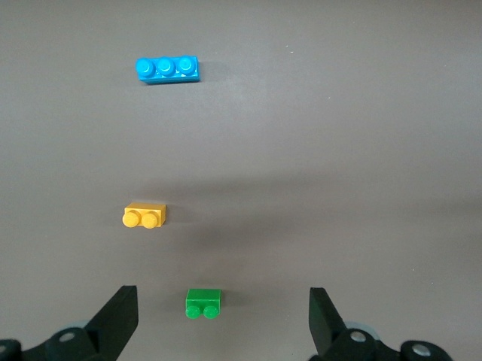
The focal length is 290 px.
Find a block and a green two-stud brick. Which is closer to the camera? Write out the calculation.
Block: at (181, 69), depth ~ 45.0 cm
Green two-stud brick: at (201, 301), depth ~ 53.6 cm
Comparison: 45.0 < 53.6
Closer to the camera: block
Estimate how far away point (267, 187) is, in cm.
54.0
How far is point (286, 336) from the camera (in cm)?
59.9
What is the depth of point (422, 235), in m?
0.569
